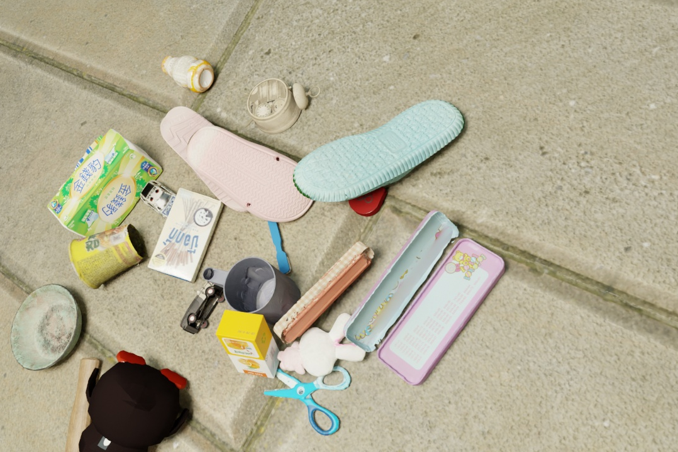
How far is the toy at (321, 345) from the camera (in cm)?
83.1
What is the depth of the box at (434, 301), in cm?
78.6
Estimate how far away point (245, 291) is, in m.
0.831
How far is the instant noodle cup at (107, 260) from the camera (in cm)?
102.8
